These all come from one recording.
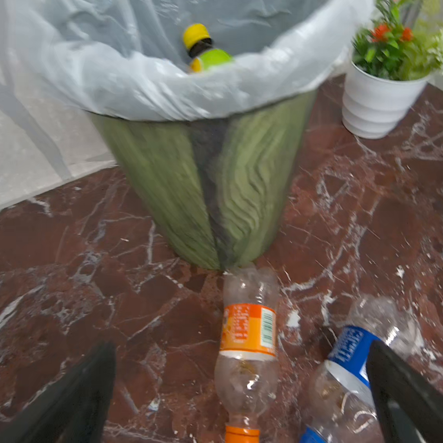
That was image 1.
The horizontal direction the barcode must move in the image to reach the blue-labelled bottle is right.
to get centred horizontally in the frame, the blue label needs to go left.
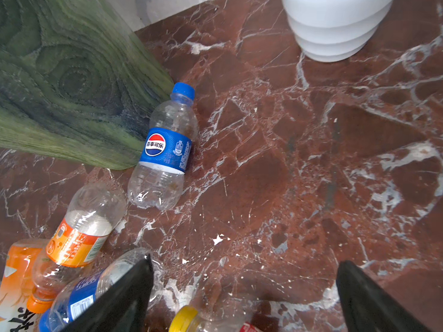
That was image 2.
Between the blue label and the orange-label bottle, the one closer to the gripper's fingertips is the blue label.
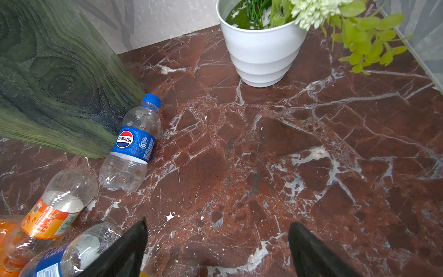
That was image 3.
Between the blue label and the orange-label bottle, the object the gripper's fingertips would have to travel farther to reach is the orange-label bottle.
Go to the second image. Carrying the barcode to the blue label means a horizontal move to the right in the frame.
